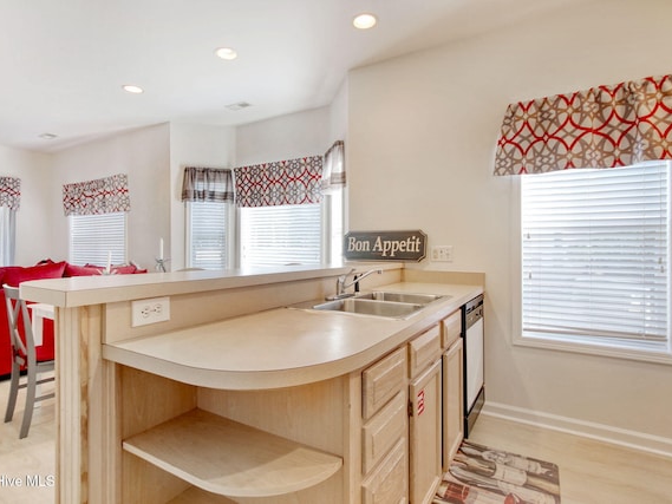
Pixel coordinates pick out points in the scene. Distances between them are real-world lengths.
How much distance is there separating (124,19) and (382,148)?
6.69 feet

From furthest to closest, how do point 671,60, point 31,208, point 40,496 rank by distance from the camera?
point 31,208 → point 671,60 → point 40,496

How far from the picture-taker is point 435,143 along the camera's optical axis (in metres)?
2.80

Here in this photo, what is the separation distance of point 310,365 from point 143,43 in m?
2.92

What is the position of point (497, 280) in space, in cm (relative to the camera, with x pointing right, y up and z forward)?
(115, -20, 259)

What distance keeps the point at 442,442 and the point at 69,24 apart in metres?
3.47

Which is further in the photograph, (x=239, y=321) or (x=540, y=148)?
(x=540, y=148)

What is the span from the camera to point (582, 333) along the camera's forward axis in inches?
93.5

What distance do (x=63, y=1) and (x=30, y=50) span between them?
835 mm

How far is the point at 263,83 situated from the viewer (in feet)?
11.0

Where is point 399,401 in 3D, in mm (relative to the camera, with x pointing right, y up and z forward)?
(222, -525, 1269)

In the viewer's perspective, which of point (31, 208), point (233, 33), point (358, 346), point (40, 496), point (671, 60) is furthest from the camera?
point (31, 208)

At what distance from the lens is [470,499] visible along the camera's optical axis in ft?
5.68

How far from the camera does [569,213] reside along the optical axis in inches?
94.5

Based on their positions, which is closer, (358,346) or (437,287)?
(358,346)

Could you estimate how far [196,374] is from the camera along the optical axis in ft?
2.82

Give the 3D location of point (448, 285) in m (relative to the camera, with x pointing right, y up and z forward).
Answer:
(0.84, -0.25, 2.73)

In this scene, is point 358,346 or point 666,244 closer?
point 358,346

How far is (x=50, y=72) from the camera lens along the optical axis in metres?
3.06

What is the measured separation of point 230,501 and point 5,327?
10.2ft

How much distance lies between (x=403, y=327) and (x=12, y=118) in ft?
17.3

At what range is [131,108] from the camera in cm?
388

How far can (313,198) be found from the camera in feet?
12.8
